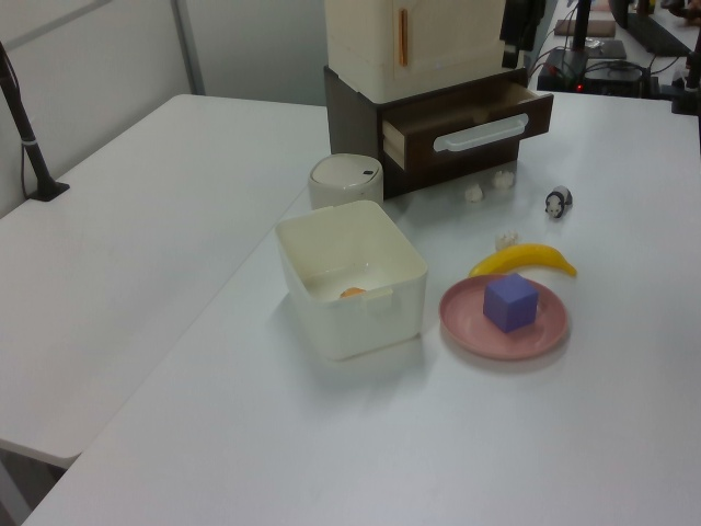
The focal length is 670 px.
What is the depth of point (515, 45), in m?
0.960
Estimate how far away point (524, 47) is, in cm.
105.5
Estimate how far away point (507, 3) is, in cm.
92.3
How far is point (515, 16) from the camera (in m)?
0.926
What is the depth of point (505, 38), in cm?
94.5
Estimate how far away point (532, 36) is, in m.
1.040
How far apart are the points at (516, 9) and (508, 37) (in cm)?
3.9
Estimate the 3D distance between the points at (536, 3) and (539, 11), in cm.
4.9
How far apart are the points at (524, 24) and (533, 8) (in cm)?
2.7
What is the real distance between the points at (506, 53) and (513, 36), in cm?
3.4
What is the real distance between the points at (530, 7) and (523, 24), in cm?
2.7
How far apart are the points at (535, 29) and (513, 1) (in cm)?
12.9
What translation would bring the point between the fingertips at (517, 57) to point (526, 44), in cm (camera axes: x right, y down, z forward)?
2.0, -2.9, 2.6
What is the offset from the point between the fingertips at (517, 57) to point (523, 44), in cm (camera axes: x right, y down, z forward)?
1.6, -3.0, 2.9
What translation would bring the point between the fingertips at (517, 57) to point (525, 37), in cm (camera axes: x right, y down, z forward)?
1.7, -3.8, 2.2
